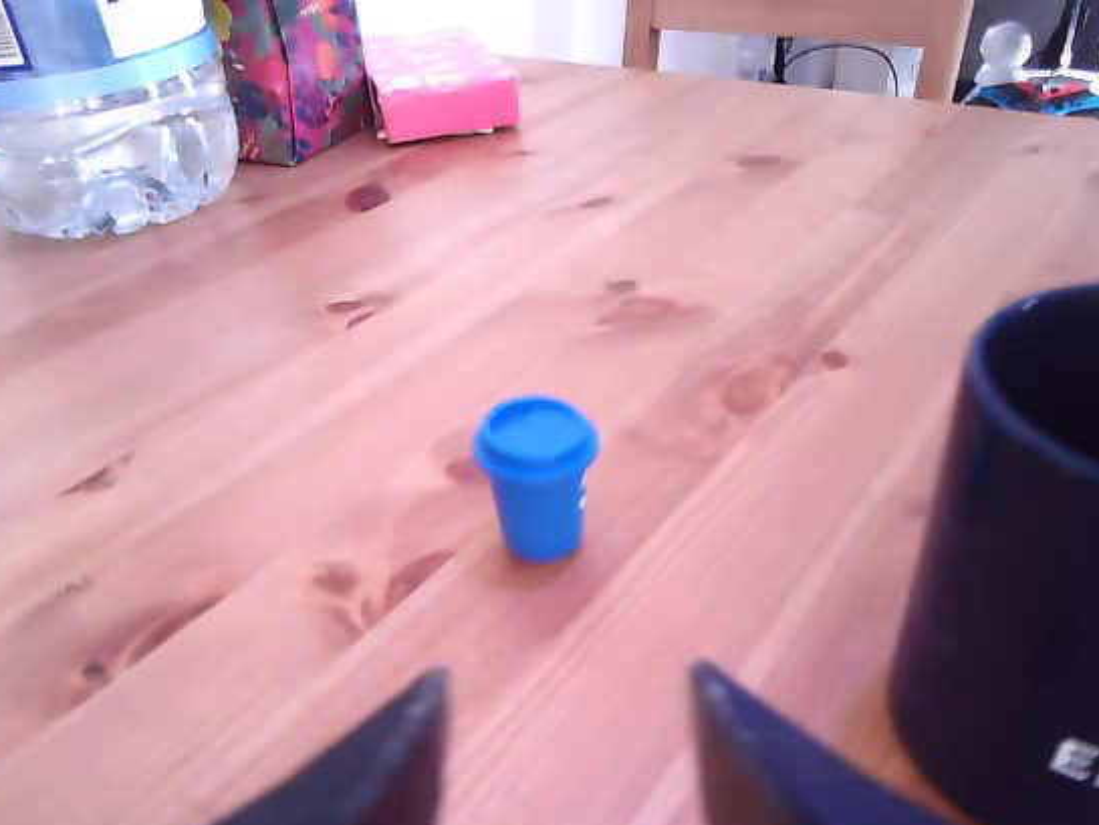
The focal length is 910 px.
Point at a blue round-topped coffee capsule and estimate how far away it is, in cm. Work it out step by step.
Position in the image: (533, 444)
Edge pixels: (516, 553), (544, 399)
Span in pixels = sqrt((544 - 516)^2 + (553 - 399)^2) = 157 px
Physical span ≈ 4.8 cm
Distance from the camera = focal length * physical span / span in pixels = 910 * 4.8 / 157 = 27.8 cm
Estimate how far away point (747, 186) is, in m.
0.507
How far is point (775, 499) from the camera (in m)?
0.294
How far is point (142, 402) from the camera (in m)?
0.367
